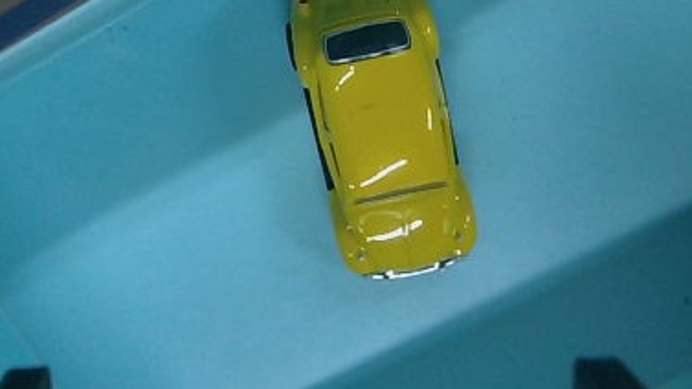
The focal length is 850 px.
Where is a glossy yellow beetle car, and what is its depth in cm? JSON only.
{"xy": [360, 32], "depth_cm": 25.9}
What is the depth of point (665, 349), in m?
0.31
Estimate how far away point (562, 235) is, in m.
0.30
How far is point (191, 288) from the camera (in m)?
0.32
